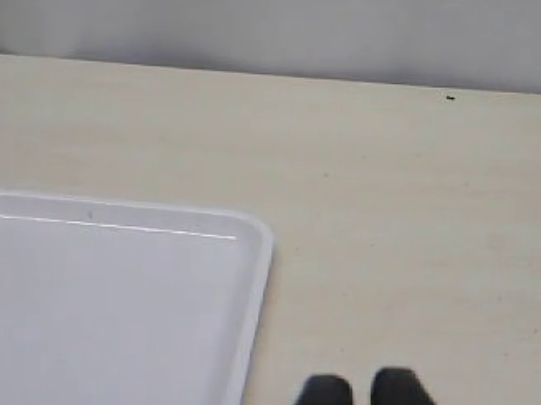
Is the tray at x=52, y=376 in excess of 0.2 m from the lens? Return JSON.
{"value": true}

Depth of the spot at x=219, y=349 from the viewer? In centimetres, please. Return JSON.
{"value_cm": 39.6}

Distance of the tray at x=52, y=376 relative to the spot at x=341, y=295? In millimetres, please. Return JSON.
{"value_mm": 153}

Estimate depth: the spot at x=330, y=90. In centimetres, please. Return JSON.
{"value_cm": 66.8}

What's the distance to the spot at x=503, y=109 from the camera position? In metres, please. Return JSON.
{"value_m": 0.651}

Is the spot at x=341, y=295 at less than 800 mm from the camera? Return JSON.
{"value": true}

